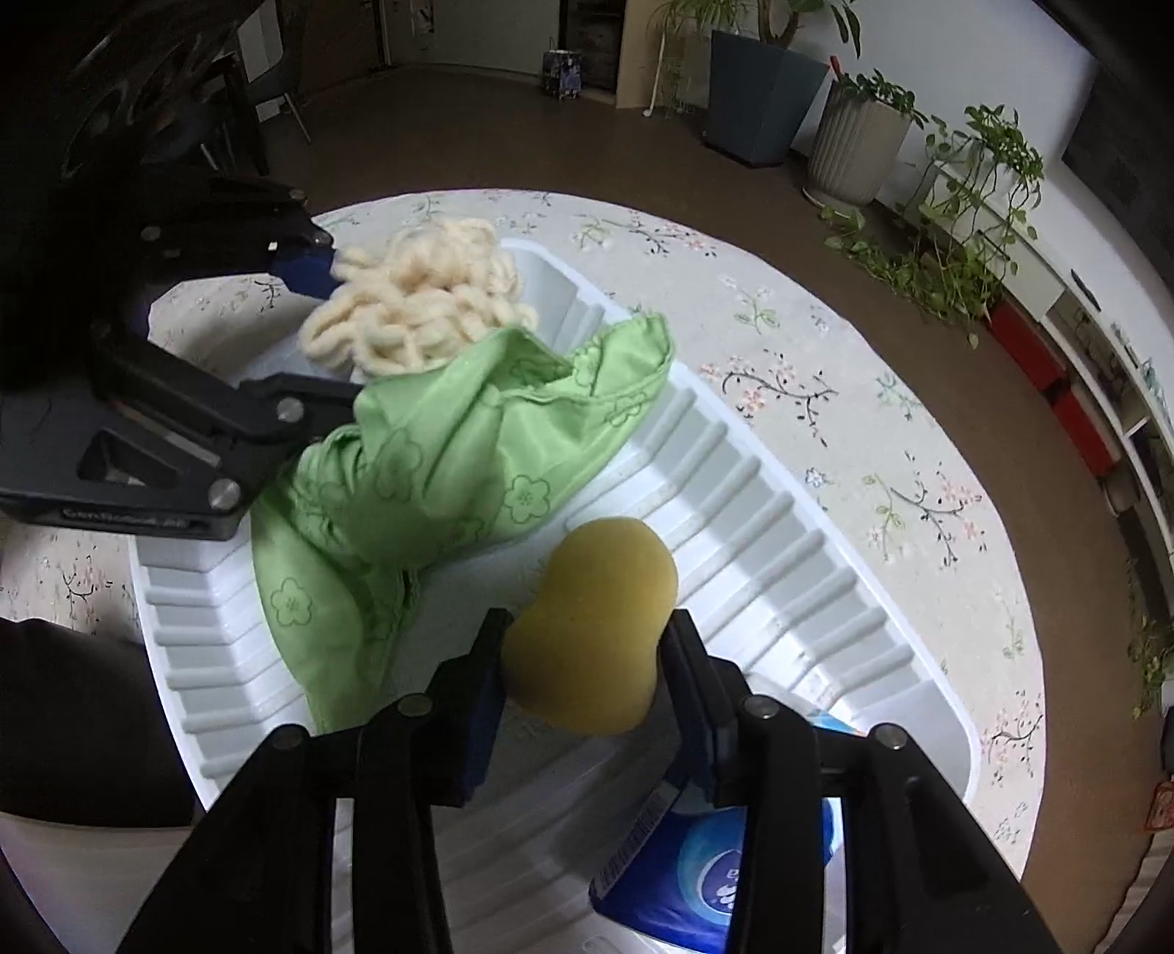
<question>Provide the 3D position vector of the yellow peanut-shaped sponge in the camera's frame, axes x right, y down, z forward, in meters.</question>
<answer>(-0.002, 0.031, 0.095)</answer>
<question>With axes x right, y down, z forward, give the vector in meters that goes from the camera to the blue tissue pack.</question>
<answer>(0.019, 0.088, 0.079)</answer>
